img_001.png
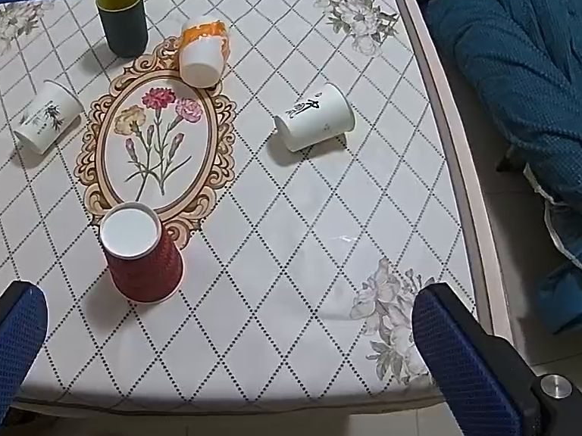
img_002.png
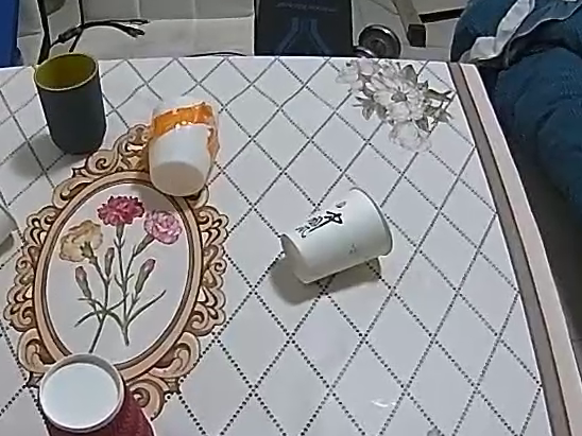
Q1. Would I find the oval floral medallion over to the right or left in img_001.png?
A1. Left

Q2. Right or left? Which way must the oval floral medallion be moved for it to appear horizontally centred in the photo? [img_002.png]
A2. Right

